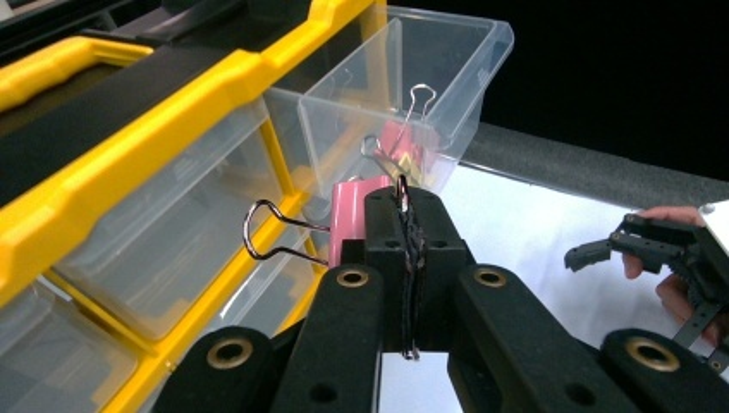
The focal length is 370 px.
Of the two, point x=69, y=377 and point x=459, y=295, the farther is point x=69, y=377.
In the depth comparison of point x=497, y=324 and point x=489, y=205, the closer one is point x=497, y=324.
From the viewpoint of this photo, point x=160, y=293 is 0.182m away.
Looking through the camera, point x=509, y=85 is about 1.231m away.
